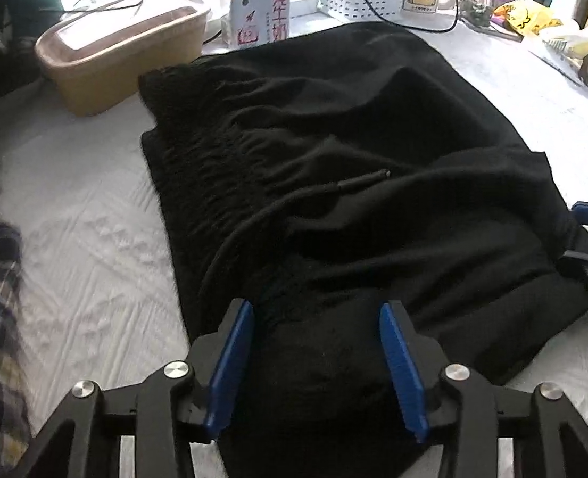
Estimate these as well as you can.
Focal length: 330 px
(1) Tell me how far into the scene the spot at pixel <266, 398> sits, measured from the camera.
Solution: about 10.2 centimeters
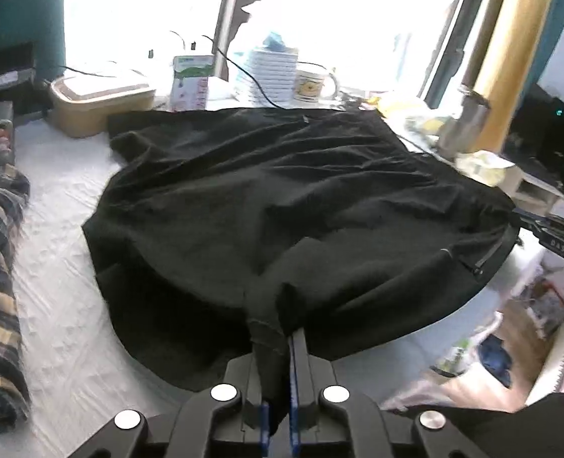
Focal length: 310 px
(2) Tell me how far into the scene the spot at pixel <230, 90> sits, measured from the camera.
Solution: about 55.1 centimeters
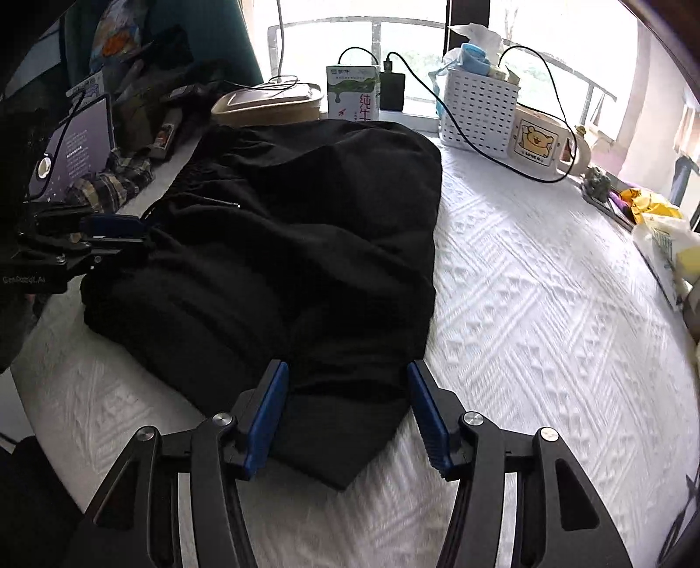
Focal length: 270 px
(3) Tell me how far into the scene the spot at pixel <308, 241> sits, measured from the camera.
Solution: about 14.4 centimeters
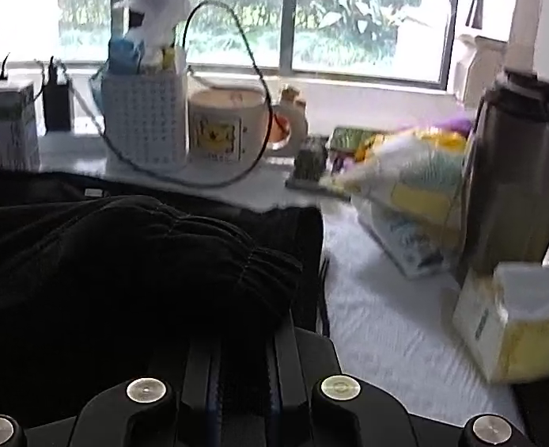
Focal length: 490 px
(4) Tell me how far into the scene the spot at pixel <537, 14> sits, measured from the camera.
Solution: about 190.4 centimeters
